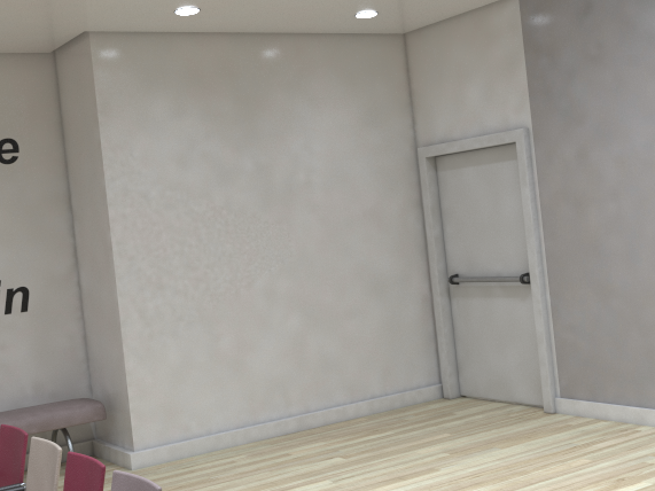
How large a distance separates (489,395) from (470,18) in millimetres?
3402

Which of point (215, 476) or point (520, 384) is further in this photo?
point (520, 384)

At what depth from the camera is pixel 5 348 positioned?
841cm

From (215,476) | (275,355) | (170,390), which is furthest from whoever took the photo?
(275,355)

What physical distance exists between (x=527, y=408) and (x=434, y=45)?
11.1 feet

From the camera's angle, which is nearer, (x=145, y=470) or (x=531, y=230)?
(x=145, y=470)

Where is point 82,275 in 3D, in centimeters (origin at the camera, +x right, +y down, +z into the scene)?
(-212, 26, 872)

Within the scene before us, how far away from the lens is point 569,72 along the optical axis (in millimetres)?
8158

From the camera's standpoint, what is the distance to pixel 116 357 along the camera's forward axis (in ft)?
27.0

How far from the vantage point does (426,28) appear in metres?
9.52

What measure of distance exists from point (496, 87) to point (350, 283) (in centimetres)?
218

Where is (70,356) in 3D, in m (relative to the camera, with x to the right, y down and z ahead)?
(-2.22, 0.96, 8.73)

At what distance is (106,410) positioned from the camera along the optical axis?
8.55 meters

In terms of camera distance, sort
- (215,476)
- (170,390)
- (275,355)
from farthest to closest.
1. (275,355)
2. (170,390)
3. (215,476)

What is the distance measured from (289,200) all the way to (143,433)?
239 cm

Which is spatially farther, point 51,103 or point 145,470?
point 51,103

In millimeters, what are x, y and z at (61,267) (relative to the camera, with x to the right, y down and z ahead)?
(-2302, 193, 8707)

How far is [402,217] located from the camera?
9698 millimetres

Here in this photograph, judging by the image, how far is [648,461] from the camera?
684 cm

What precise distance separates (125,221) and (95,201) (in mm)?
347

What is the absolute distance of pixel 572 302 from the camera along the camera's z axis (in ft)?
27.5

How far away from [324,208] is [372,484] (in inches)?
119

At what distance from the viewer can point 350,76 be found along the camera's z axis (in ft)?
30.9
